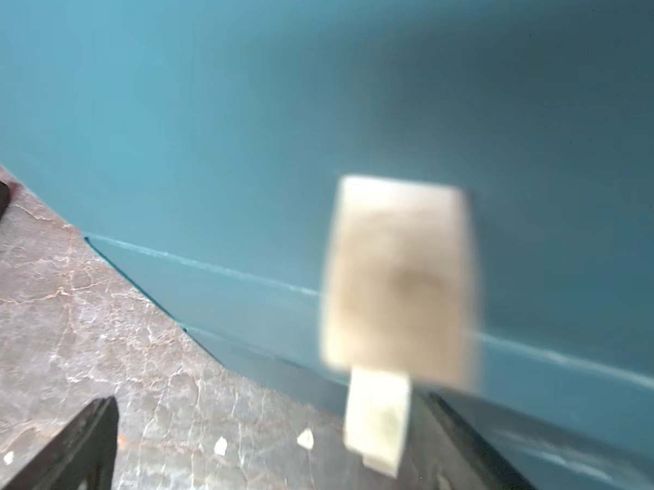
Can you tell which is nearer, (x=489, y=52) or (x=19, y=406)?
(x=489, y=52)

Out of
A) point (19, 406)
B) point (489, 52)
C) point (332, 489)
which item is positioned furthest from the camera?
point (19, 406)

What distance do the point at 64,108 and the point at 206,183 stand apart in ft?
0.082

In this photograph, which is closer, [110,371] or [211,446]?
[211,446]

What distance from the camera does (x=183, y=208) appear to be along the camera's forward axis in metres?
0.065

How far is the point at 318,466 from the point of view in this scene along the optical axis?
201mm

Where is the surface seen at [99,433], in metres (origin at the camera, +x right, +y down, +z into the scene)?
(-0.054, 0.042, 0.082)

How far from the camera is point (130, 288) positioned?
0.265m

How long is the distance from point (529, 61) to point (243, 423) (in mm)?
221

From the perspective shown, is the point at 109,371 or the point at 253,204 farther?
the point at 109,371

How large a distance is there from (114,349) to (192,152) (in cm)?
24.6

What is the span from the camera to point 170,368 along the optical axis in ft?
0.765

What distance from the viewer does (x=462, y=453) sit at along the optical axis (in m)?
0.082

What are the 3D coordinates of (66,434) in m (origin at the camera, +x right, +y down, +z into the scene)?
(-0.056, 0.038, 0.073)

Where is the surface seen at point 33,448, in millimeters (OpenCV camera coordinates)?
(-188, 122, 214)

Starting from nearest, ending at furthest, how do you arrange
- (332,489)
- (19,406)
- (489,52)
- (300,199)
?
(489,52)
(300,199)
(332,489)
(19,406)

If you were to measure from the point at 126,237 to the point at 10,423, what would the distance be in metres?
0.242

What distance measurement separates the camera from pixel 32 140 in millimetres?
60

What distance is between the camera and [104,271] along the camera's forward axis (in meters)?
0.275

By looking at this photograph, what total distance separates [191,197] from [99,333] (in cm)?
24.6

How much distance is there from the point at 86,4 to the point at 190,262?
0.198ft

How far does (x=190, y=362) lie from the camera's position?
234 millimetres

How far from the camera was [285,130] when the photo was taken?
0.142ft
